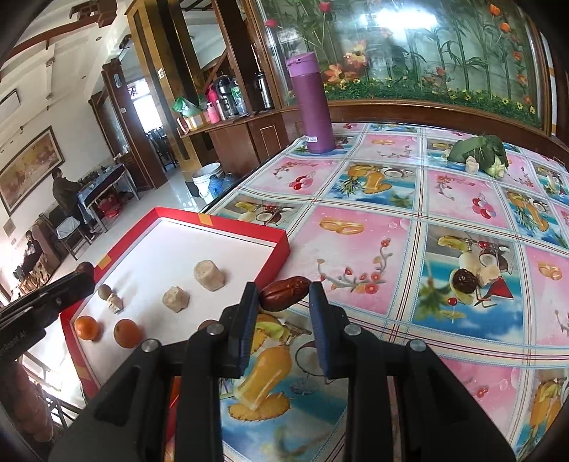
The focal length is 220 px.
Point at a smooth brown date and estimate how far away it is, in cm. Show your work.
Pixel: (279, 295)
Endpoints: (279, 280), (291, 305)
Span in the image = sqrt((291 - 279)^2 + (305 - 280)^2) = 28 px
Physical span: about 1.6 cm
Depth = focal length * physical span / span in the image = 220 * 1.6 / 28 = 12.6 cm
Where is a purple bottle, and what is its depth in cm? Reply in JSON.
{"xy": [303, 69], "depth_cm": 32.8}
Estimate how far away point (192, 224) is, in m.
0.301
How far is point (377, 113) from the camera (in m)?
1.000
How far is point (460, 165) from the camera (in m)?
0.284
